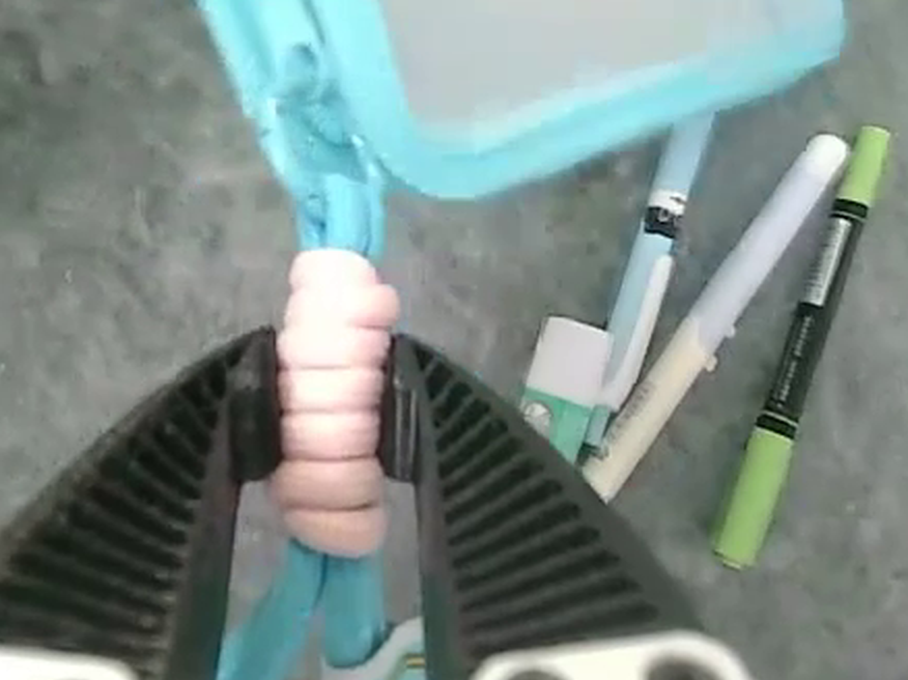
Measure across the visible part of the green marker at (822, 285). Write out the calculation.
Actual span ≈ 13.9 cm
Opposite edges: (730, 564), (875, 128)
Apparent span = √((875 − 730)² + (564 − 128)²) = 459 px
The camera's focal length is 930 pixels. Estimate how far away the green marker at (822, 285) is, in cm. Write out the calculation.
Depth = focal length × actual span ÷ apparent span = 930 × 13.9 ÷ 459 = 28.2 cm
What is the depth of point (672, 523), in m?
0.278
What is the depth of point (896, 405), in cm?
29.0
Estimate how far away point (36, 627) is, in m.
0.080
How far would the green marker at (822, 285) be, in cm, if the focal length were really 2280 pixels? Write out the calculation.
Depth = focal length × actual span ÷ apparent span = 2280 × 13.9 ÷ 459 = 69.0 cm
